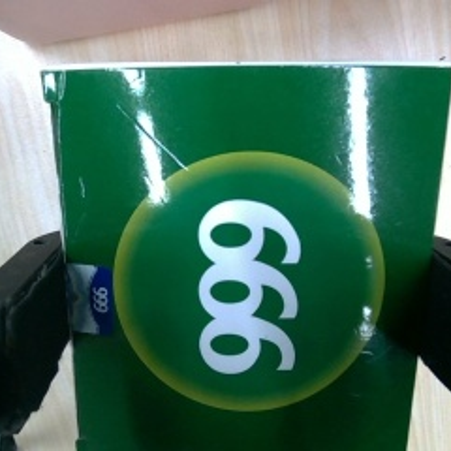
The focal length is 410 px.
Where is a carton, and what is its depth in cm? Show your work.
Pixel: (254, 282)
Endpoints: (66, 257), (429, 257)
Apparent size = 429 - 66 = 363 px
Real size ≈ 6.3 cm
Distance from the camera = focal length · real size / apparent size = 410 · 6.3 / 363 = 7.1 cm
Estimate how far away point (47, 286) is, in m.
0.069
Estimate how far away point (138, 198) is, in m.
0.068
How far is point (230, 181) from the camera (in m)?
0.066
